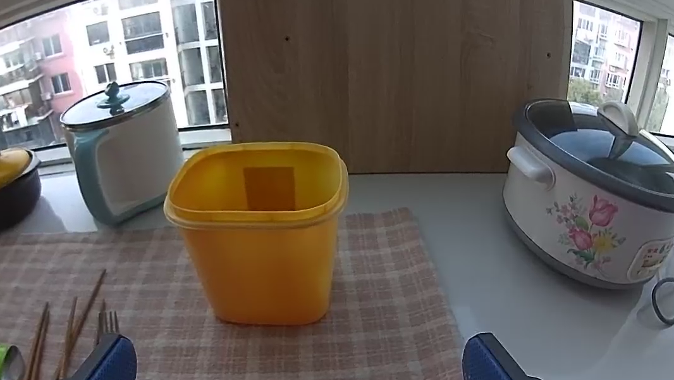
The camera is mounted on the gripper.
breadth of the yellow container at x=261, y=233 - 12.1 cm
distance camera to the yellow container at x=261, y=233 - 28.0 cm
